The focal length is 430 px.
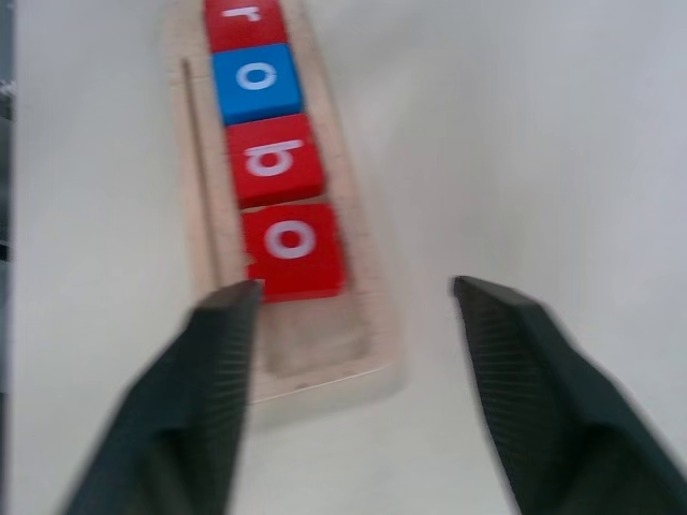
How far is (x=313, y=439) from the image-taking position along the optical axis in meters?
0.13

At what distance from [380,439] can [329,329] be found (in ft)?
0.12

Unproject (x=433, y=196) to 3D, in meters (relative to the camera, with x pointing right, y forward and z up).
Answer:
(0.035, 0.156, 0.022)

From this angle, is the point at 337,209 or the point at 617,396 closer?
the point at 617,396

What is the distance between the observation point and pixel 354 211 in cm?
15.0

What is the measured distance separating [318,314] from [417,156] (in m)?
0.07

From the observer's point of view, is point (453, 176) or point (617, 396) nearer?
point (617, 396)

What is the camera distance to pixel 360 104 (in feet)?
0.54

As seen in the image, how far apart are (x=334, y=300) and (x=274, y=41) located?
4.11 inches

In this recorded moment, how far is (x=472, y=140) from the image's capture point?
0.17 m

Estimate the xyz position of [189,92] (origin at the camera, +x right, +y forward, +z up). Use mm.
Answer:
(-57, 161, 63)

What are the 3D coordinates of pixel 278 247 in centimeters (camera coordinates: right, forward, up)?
(-1.9, 13.5, 0.3)

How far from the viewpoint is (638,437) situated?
0.06 metres

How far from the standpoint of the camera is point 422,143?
16.4 centimetres

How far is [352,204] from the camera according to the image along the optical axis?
0.15m

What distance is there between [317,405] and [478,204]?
0.09 m

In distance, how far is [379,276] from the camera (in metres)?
0.14

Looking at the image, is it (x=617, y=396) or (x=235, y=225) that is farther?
(x=235, y=225)

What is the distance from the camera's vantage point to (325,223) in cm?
14.0
